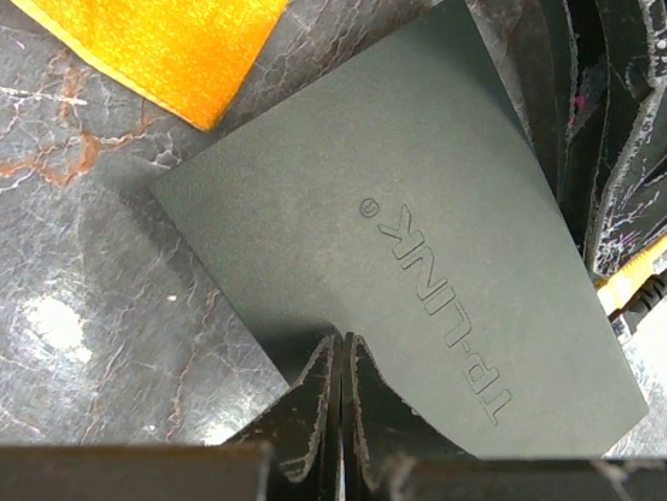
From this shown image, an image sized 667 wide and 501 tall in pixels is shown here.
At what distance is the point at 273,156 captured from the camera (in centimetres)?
14.3

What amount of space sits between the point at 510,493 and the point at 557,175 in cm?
18.6

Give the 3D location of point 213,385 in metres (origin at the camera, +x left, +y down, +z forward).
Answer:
(0.036, 0.041, 0.168)

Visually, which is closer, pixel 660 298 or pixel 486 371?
pixel 486 371

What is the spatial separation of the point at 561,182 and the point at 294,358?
10.6 centimetres

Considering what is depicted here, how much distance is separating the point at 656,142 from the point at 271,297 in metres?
0.11

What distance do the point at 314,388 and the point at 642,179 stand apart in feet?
0.38

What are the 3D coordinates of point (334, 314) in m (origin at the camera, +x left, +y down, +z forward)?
(0.000, 0.018, 0.152)

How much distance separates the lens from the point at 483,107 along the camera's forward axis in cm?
16.0

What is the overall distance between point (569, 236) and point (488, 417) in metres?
0.06

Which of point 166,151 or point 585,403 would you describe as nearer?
point 166,151

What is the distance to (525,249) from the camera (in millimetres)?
170

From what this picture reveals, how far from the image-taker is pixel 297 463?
7.0 centimetres

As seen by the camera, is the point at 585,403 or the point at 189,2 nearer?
the point at 189,2

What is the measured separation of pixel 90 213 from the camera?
0.501ft

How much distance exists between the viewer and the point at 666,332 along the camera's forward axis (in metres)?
0.23

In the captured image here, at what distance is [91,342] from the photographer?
0.16m

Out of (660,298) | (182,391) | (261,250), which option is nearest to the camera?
(261,250)

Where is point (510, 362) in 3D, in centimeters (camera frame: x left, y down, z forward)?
(-5.6, 3.5, 17.3)

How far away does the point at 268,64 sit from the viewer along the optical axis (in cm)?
16.4

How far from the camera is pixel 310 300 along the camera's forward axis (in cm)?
14.9

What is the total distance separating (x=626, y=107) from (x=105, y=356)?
153 millimetres

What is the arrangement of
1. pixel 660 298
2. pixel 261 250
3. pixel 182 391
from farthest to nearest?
pixel 660 298 > pixel 182 391 > pixel 261 250
